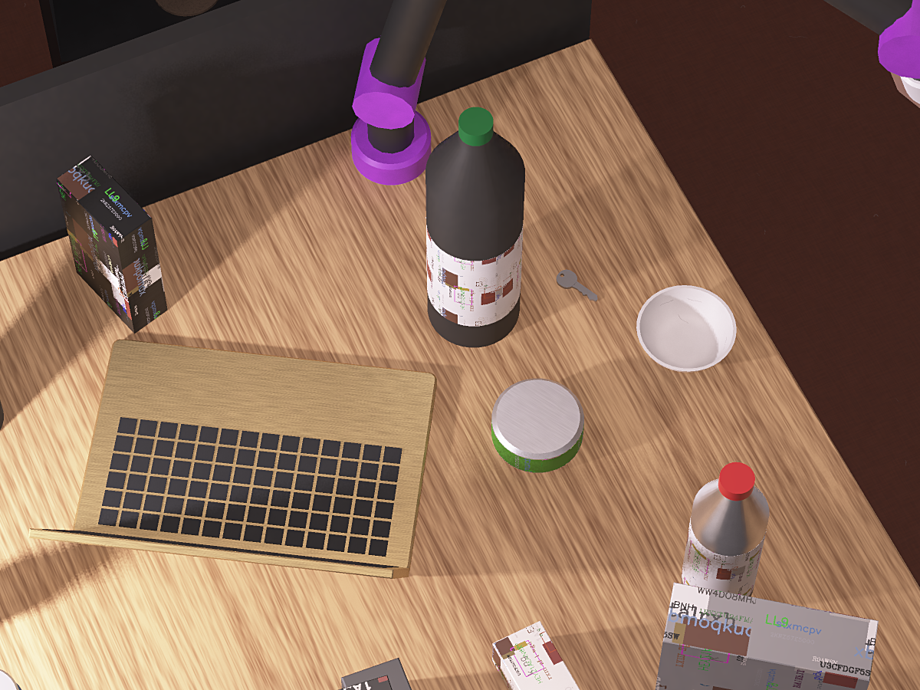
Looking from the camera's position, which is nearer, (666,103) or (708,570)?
(708,570)

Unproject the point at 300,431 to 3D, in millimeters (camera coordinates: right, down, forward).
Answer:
(-147, 80, 2592)

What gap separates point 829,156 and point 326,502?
1.488 meters

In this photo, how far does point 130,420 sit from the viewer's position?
2596 millimetres

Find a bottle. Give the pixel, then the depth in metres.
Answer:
[474, 233], 2.477 metres

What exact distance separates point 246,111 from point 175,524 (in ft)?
1.405

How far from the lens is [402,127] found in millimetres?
2687

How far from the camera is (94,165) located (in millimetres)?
2557

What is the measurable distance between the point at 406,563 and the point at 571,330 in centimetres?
29.3

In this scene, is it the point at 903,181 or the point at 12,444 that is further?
the point at 903,181

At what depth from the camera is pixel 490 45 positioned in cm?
280.7

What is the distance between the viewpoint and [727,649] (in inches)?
89.15

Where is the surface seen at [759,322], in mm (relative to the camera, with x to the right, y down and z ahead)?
(284, -21, 2666)

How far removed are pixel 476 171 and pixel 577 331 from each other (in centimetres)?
28.7

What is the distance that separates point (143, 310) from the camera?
263.8cm

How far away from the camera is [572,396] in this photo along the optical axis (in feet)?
8.480

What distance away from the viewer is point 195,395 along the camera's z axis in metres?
2.610

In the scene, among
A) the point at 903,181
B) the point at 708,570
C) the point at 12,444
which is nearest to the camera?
the point at 708,570
